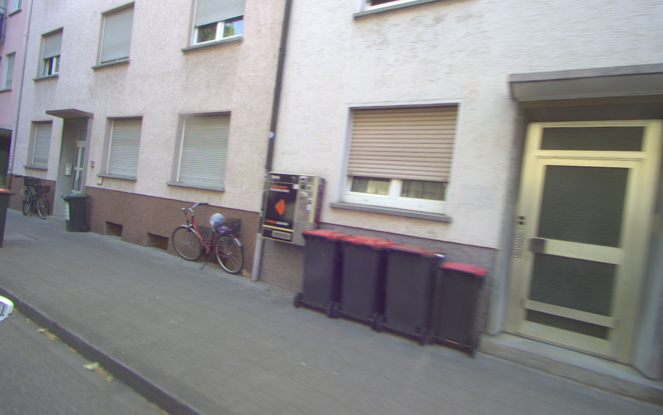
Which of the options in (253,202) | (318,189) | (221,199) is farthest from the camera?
(221,199)

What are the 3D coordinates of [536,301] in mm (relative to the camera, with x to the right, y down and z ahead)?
(2392, 948, 3998)

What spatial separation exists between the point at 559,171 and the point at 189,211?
616 cm

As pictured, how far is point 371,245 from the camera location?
4.07m

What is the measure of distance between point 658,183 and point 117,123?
1045 cm

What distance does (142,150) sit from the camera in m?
7.83

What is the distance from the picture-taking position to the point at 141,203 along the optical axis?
25.4ft

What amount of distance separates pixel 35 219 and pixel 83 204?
10.3 ft

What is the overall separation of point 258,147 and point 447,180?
3.27 metres

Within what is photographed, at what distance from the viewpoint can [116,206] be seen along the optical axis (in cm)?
825

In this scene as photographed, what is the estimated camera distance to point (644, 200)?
3577mm

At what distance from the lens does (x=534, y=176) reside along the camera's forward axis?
410 cm

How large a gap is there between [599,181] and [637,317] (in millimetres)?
1421

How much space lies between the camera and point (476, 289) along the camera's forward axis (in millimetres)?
3671

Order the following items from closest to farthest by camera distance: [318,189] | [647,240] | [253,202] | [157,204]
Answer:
[647,240]
[318,189]
[253,202]
[157,204]

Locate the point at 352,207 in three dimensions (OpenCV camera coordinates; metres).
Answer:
(0.28, -0.14, 5.01)

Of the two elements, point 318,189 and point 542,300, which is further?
point 318,189

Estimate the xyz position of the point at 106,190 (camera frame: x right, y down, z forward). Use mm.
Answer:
(-5645, -625, 8499)

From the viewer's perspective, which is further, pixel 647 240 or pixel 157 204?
pixel 157 204

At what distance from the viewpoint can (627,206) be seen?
11.7ft

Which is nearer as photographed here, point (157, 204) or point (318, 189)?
point (318, 189)

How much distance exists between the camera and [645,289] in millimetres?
3509

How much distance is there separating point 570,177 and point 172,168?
23.0ft
